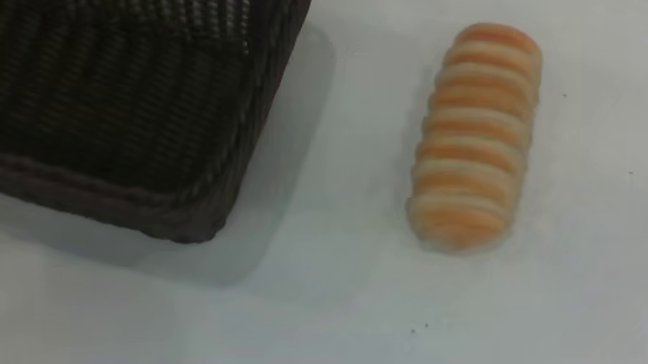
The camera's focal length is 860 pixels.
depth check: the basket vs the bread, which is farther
the basket

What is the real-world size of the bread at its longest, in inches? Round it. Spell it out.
six inches

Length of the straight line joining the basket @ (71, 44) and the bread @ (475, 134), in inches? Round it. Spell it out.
eleven inches

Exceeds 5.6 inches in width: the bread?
no

